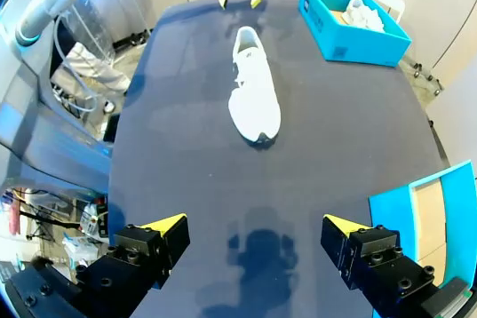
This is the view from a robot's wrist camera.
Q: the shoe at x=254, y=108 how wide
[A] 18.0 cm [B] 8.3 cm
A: B
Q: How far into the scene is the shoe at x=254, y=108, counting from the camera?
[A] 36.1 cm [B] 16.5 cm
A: A
